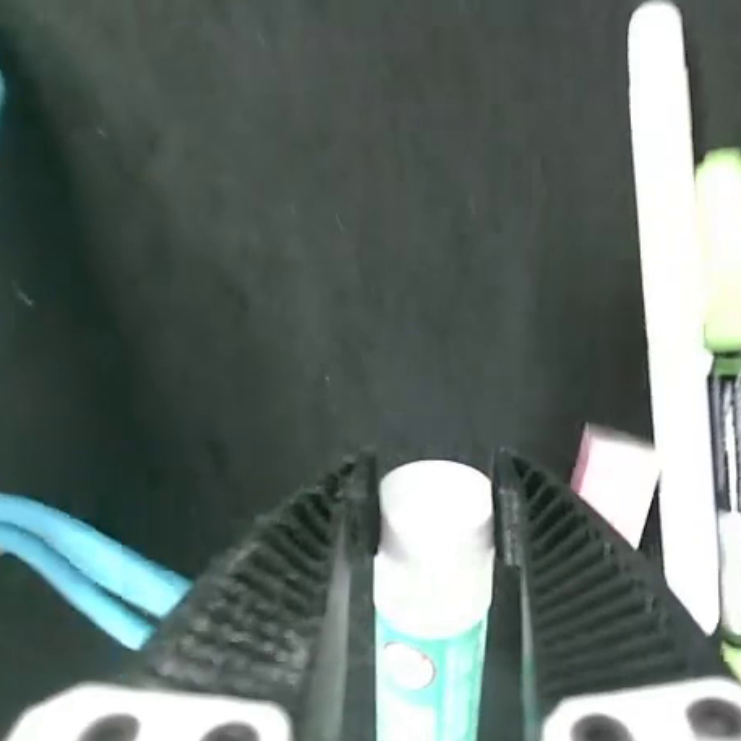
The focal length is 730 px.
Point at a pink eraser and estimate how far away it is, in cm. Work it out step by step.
Position in the image: (616, 482)
Edge pixels: (572, 474), (652, 496)
Apparent size = √((652 - 572)² + (496 - 474)²) = 83 px
Physical size ≈ 1.9 cm
Depth = focal length · physical size / apparent size = 730 · 1.9 / 83 = 16.7 cm
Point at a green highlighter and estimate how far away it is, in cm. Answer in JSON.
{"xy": [733, 372], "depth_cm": 16.2}
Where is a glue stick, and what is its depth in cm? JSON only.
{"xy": [435, 568], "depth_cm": 12.5}
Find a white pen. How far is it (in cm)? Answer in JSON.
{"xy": [667, 292], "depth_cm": 16.4}
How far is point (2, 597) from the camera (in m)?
0.192
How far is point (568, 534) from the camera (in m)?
0.112
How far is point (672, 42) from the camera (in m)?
0.160
